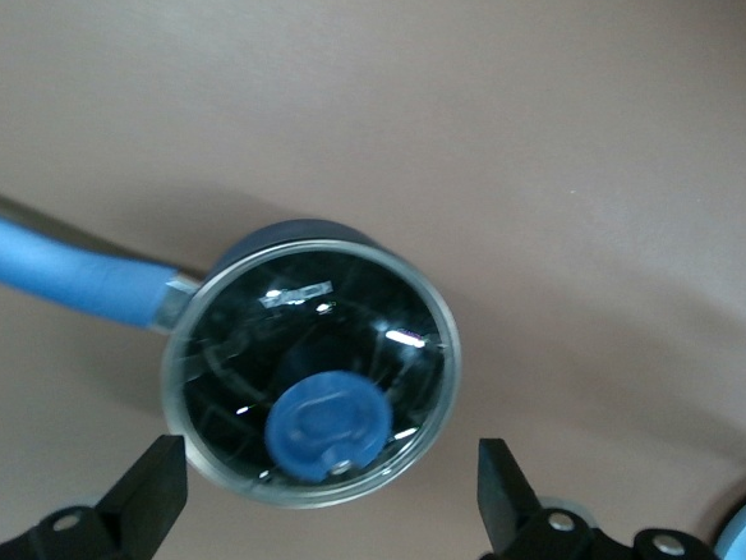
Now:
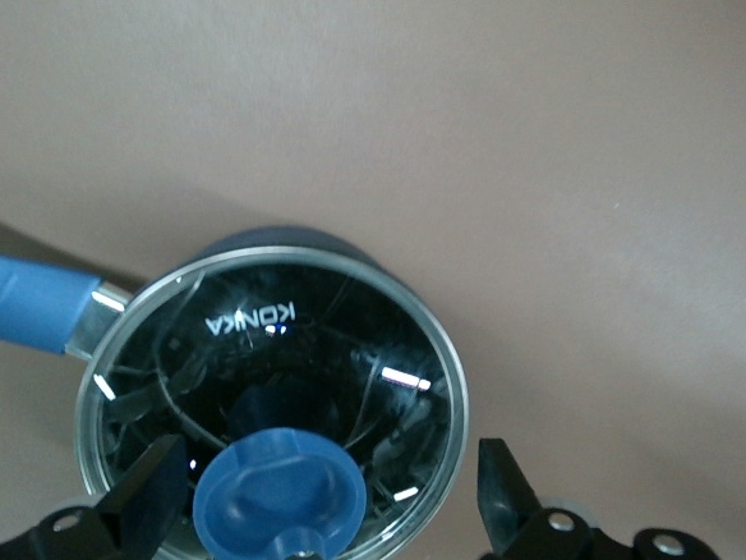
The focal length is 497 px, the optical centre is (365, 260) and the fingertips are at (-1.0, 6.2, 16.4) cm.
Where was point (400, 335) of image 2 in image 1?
[405, 304]
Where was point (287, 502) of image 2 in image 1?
[332, 426]
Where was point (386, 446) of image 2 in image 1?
[392, 391]
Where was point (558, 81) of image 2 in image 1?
[525, 90]
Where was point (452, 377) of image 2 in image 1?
[445, 334]
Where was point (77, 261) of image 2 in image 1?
[133, 252]
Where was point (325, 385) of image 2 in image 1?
[350, 343]
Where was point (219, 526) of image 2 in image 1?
[284, 443]
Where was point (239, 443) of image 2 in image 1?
[297, 384]
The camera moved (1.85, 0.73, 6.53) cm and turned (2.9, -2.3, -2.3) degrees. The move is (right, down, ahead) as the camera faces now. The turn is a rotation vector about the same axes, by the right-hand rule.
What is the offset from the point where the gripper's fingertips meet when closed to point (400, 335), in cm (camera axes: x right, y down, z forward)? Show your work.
In image 1: (405, 304)
Lens distortion: small
Without the rotation = (405, 304) rotated by (-2.9, 2.3, 2.3) degrees = (423, 332)
Shift in x = 423 - 400 = 23 px
Pixels from centre = 423 - 365 = 58 px
Depth = (focal length · move right - pixels from centre · move ahead) / shift = (497 · 1.85 - 58 · 6.53) / 23 = (919.45 - 378.74) / 23 = 540.71 / 23 = 23.5 cm
Right of the camera = (x - centre x) · depth / focal length = (400 - 365) · 23.5 / 497 = 1.7 cm
Down from the camera = (y - centre y) · depth / focal length = (335 - 260) · 23.5 / 497 = 3.5 cm
From the fingertips = (right, down, depth) - fingertips = (1.7, 3.5, 23.5) - (-1.0, 6.2, 16.4) = (2.7, -2.7, 7.1) cm
Is that point where the fingertips would close? no
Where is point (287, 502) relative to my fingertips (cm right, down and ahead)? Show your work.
In image 1: (332, 426)
Lens distortion: small
Without the rotation = (332, 426) rotated by (-2.9, 2.3, 2.3) degrees = (344, 453)
Shift in x = 344 - 287 = 57 px
Pixels from centre = 344 - 365 = -21 px
Depth = (focal length · move right - pixels from centre · move ahead) / shift = (497 · 1.85 - (-21) · 6.53) / 57 = (919.45 - (-137.13)) / 57 = 1056.58 / 57 = 18.5 cm
Right of the camera ≈ -3.0 cm
Down from the camera ≈ 9.2 cm
From the fingertips = (right, down, depth) - fingertips = (-3.0, 9.2, 18.5) - (-1.0, 6.2, 16.4) = (-2.0, 3.0, 2.1) cm
Is that point where the fingertips would close? no
